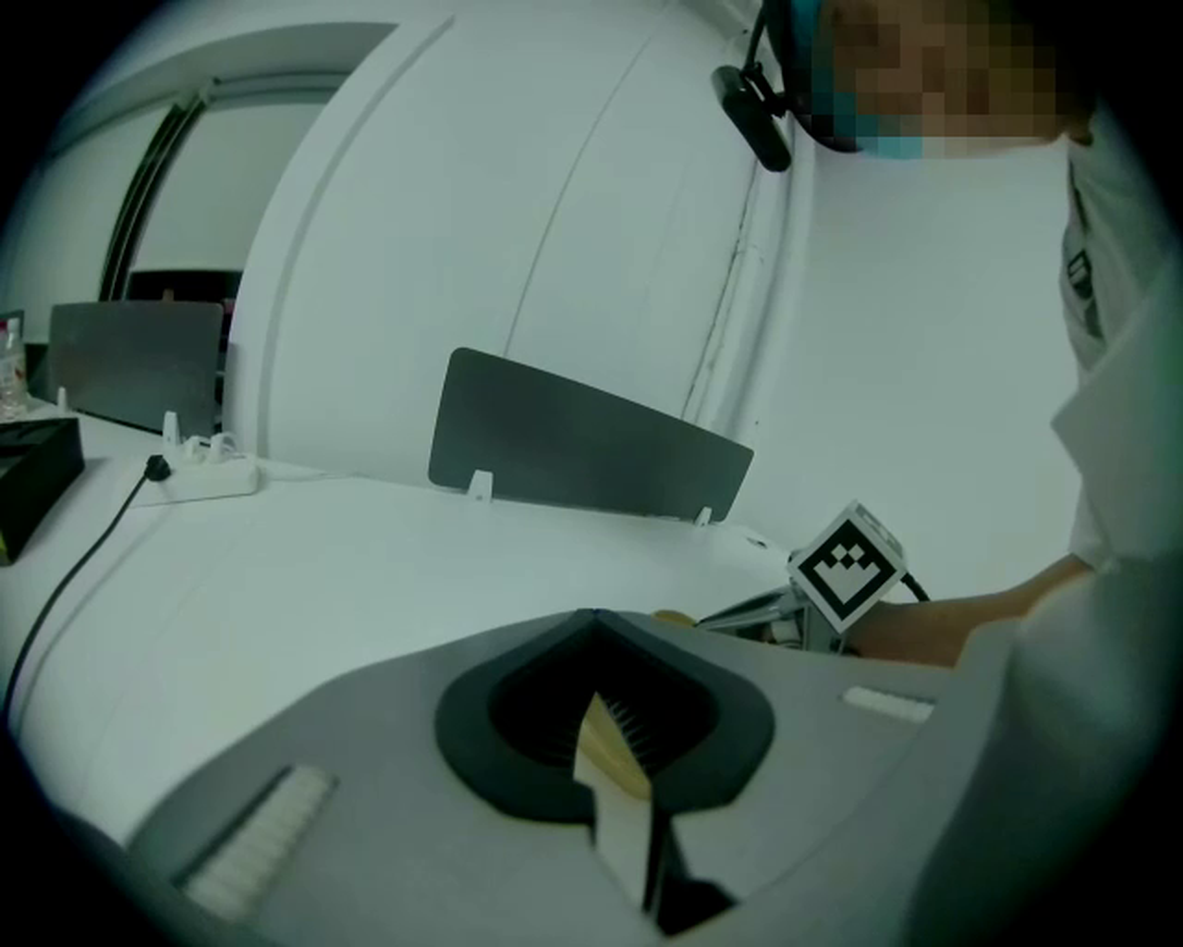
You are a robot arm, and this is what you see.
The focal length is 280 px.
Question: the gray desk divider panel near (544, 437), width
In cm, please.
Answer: That'd be about 23.6 centimeters.

